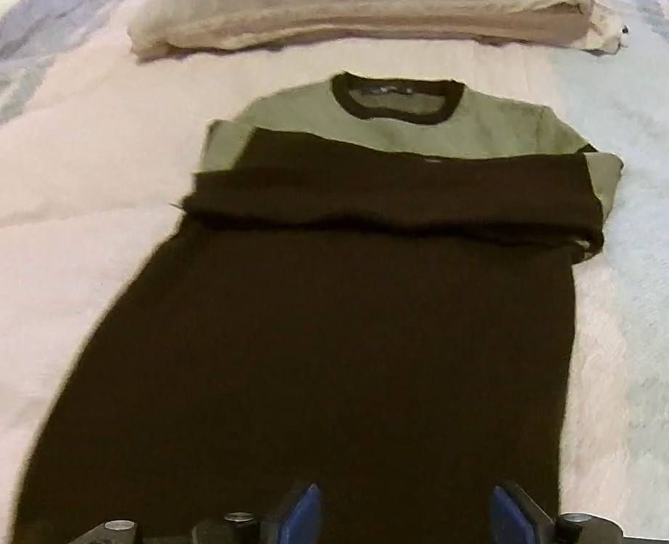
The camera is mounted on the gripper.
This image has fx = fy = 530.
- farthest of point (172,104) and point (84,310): Point (172,104).
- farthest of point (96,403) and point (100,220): Point (100,220).
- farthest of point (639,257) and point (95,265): Point (95,265).
